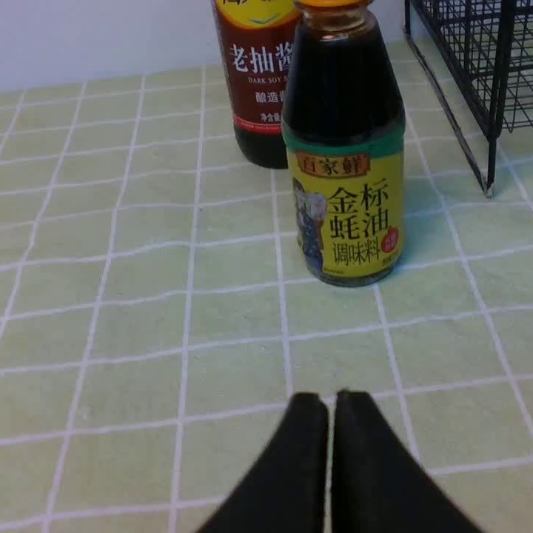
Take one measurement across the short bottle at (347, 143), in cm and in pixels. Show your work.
Actual size ≈ 5.3 cm
Opposite edges: (285, 143), (404, 143)
Size in the image = 404 - 285 = 119 px
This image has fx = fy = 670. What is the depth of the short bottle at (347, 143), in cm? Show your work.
Distance from the camera = focal length · actual size / size in the image = 670 · 5.3 / 119 = 29.8 cm
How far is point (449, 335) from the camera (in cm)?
30.6
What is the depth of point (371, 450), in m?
0.092
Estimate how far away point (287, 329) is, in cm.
31.8
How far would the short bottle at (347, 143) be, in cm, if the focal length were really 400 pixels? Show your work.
Distance from the camera = focal length · actual size / size in the image = 400 · 5.3 / 119 = 17.8 cm
